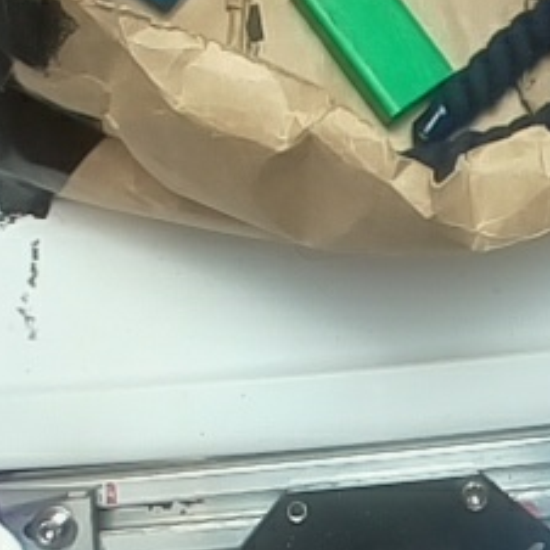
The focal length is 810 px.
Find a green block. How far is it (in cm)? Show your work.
Pixel: (375, 32)
Endpoints: (336, 59), (408, 5)
Size in pixels = √((408 - 336)² + (59 - 5)²) = 90 px
Actual size ≈ 3.4 cm
Depth = focal length · actual size / size in pixels = 810 · 3.4 / 90 = 30.6 cm
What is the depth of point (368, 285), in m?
0.297
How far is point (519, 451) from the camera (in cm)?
29.1
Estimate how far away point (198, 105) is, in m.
0.200
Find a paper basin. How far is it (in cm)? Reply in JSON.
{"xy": [288, 156], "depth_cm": 20.1}
